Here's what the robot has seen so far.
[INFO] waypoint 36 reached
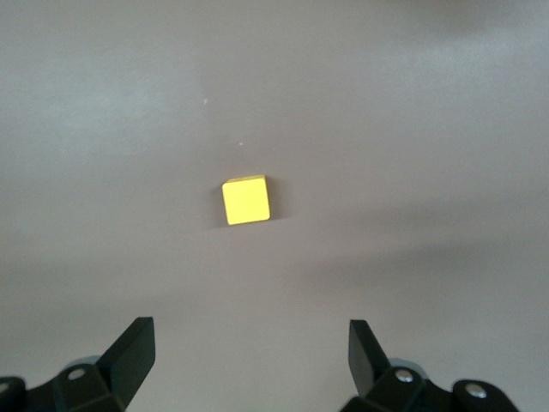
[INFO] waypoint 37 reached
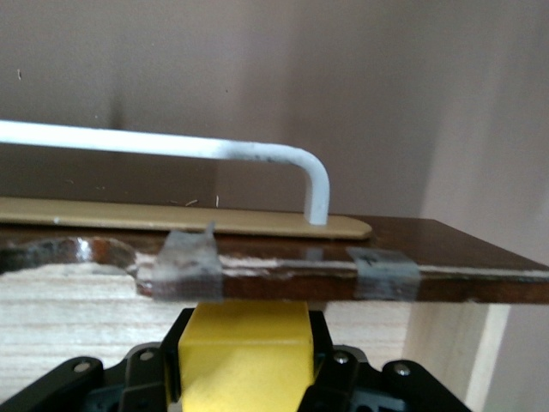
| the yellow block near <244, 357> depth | 0.119 m |
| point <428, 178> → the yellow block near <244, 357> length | 0.249 m |
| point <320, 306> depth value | 0.277 m |
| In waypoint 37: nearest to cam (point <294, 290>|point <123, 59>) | Point <294, 290> |
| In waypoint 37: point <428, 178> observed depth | 0.301 m |
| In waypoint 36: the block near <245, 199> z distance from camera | 0.387 m |
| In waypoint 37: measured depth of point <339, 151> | 0.286 m |
